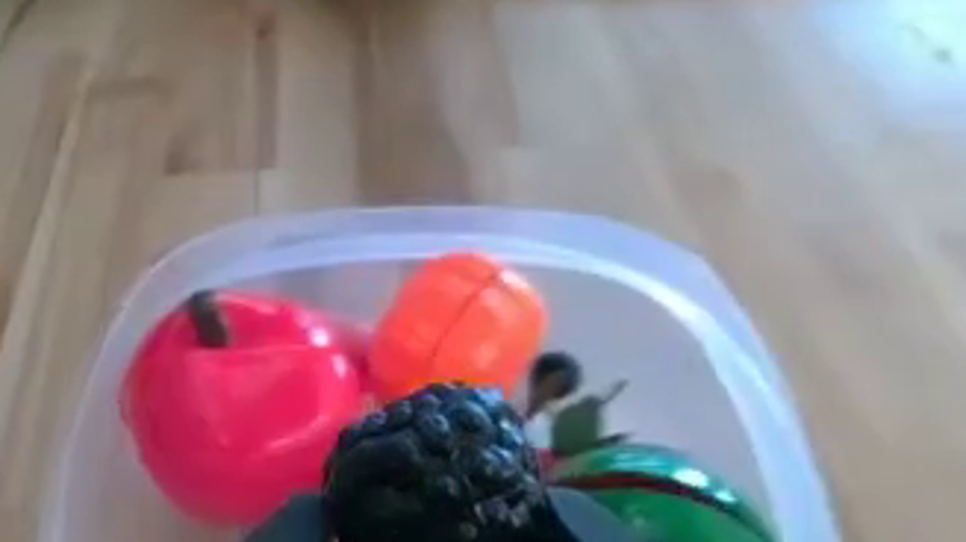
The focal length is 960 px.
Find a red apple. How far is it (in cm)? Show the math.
Pixel: (242, 384)
Edge pixels: (186, 512), (290, 304)
Size in the image = √((290 - 186)² + (512 - 304)²) = 233 px
Actual size ≈ 5.6 cm
Distance = focal length × actual size / size in the image = 960 × 5.6 / 233 = 23.1 cm
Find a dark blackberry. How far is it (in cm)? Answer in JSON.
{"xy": [434, 478], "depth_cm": 10.2}
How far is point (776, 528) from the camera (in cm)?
21.1
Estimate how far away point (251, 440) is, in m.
0.211
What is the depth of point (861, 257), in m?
0.332
